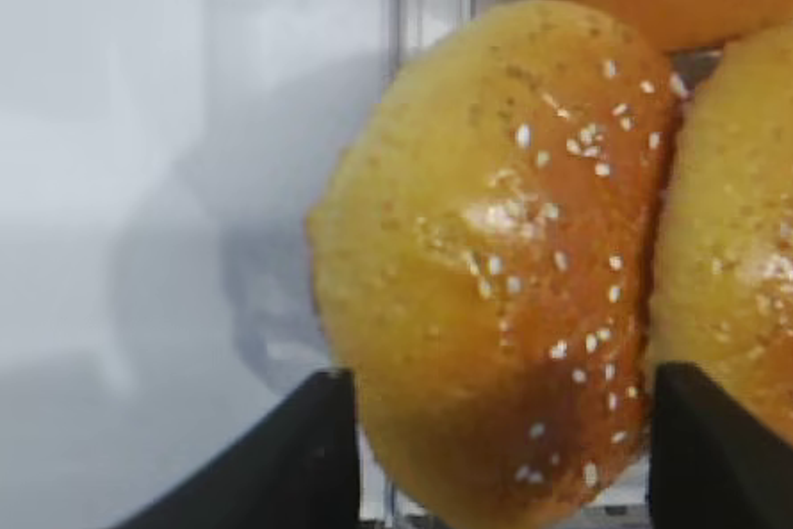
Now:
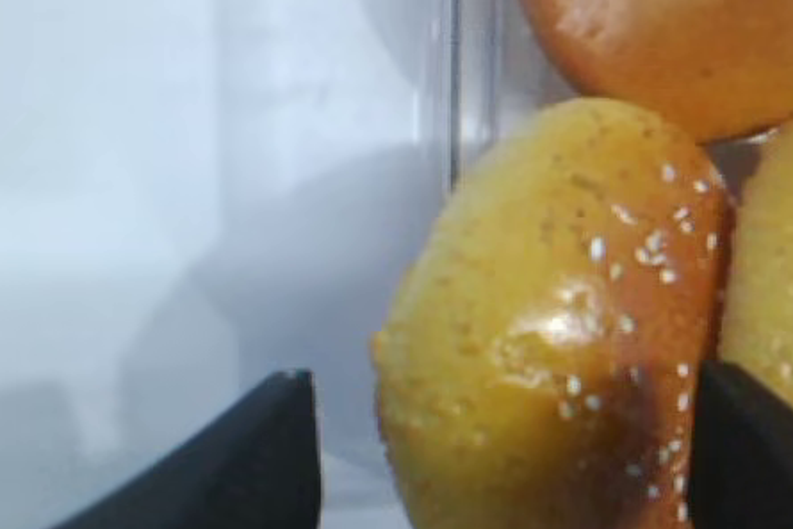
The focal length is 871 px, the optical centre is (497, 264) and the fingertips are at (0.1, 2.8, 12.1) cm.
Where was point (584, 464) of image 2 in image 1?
[505, 343]
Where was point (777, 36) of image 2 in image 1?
out of view
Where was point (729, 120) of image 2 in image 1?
[698, 28]
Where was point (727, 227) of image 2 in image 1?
[674, 128]
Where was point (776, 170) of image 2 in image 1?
[728, 72]
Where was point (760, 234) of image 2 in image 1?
[702, 133]
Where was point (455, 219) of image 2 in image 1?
[388, 105]
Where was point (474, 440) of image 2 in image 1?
[396, 312]
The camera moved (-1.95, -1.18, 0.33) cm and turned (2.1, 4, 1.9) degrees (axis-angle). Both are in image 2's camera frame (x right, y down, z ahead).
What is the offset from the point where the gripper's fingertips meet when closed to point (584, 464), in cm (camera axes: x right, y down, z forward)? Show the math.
Match in image 1: (505, 343)
Lens distortion: small
Without the rotation = (505, 343) rotated by (-2.1, -4, -1.9) degrees = (447, 376)
Disparity in x = 447 - 584 = -137 px
Pixels from centre = 447 - 497 = -50 px
Depth = (focal length * move right - pixels from centre * move ahead) / disparity = (871 * (-1.95) - (-50) * 0.33) / (-137) = (-1698.45 - (-16.5)) / (-137) = -1681.95 / (-137) = 12.3 cm
Right of the camera = (x - centre x) * depth / focal length = (584 - 497) * 12.3 / 871 = 1.2 cm
Down from the camera = (y - centre y) * depth / focal length = (464 - 264) * 12.3 / 871 = 2.8 cm
Offset = (right, down, depth) - fingertips = (1.2, 2.8, 12.3) - (0.1, 2.8, 12.1) = (1.1, 0.0, 0.2) cm
If I closed now, would that point be between the fingertips? yes
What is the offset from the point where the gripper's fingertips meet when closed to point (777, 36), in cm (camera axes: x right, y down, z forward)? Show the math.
Match in image 1: out of view, so can't triangulate
Estimated depth ≈ 16.1 cm
Right of the camera = (x - centre x) * depth / focal length = (777 - 497) * 16.1 / 871 = 5.2 cm
Down from the camera = (y - centre y) * depth / focal length = (36 - 264) * 16.1 / 871 = -4.2 cm
Offset = (right, down, depth) - fingertips = (5.2, -4.2, 16.1) - (0.1, 2.8, 12.1) = (5.1, -7.0, 4.0) cm
If I closed now, would that point be between the fingertips? no
